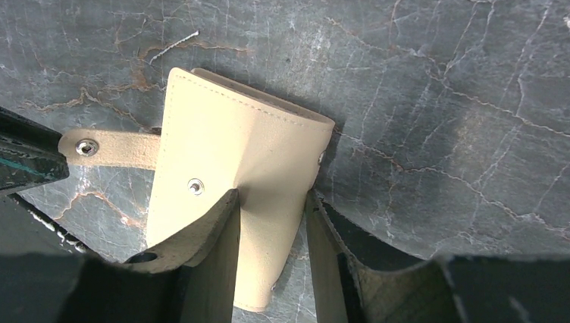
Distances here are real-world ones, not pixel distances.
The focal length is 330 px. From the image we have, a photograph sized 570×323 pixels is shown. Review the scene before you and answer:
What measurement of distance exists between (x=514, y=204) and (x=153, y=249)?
0.413ft

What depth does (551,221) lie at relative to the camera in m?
0.12

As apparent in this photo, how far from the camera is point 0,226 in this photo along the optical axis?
268 millimetres

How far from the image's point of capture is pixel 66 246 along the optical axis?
24.3 cm

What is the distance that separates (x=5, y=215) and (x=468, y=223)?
0.33 metres

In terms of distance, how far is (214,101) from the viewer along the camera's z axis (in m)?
0.14

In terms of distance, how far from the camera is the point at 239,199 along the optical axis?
14.1 centimetres

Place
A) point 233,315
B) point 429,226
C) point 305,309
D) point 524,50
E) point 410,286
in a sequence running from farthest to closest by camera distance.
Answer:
point 233,315, point 305,309, point 429,226, point 524,50, point 410,286

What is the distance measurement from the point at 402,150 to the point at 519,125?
0.131 ft

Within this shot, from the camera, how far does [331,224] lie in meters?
0.10

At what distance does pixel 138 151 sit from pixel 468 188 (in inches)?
6.16

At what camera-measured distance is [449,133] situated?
0.12m

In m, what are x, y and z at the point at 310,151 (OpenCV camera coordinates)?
(0.010, -0.004, 0.133)

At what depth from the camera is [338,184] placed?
147 mm

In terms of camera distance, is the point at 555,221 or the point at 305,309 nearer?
the point at 555,221

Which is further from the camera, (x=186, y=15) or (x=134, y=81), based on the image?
(x=134, y=81)

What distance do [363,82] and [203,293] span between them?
0.324ft

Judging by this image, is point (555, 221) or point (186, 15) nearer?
point (555, 221)

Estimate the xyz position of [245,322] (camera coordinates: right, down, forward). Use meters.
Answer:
(-0.023, 0.095, 0.193)

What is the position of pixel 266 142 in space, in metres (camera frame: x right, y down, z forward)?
(-0.008, -0.008, 0.135)

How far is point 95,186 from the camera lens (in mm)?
211

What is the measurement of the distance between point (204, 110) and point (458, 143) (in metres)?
0.10

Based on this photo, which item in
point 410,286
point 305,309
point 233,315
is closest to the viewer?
point 410,286
